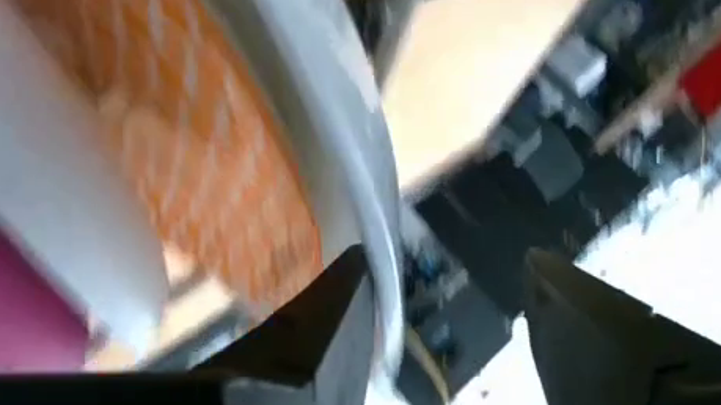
(1) Tell me: pixel (x=448, y=377) or pixel (x=451, y=190), which is nearer the camera?
Solution: pixel (x=448, y=377)
(2) Given 400 centimeters, is pixel (x=613, y=63) nearer the camera than that? Reply YES or NO.
Solution: YES
(3) Which one is farther, camera-wise: pixel (x=462, y=236) or pixel (x=420, y=368)?
Solution: pixel (x=462, y=236)
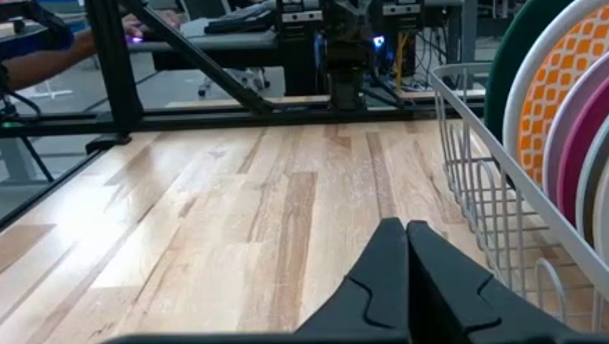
(4) Tell me: pixel (x=266, y=50) or pixel (x=128, y=226), which is nearer the camera?
Solution: pixel (x=128, y=226)
(5) Given 100 centimeters, is pixel (x=24, y=135) nearer the camera than that? Reply YES or NO.
Solution: YES
(6) Which one is farther, camera-wise: pixel (x=287, y=55) or pixel (x=302, y=298)?
Solution: pixel (x=287, y=55)
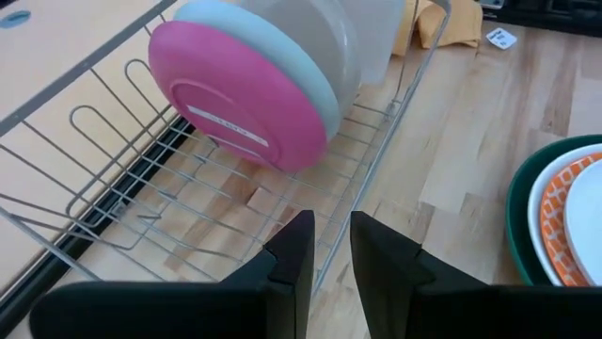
(7) Tell me: pixel (x=389, y=92) or the orange-patterned plate at pixel (x=554, y=203), which is nearer the camera?
Solution: orange-patterned plate at pixel (x=554, y=203)
(8) Given 9.9 centimeters, is the magenta pink plate at pixel (x=240, y=94) nearer the camera than that? Reply YES or NO.
Solution: NO
(9) Which one is farther, camera-wise: pixel (x=394, y=313) or pixel (x=361, y=216)?
Solution: pixel (x=361, y=216)
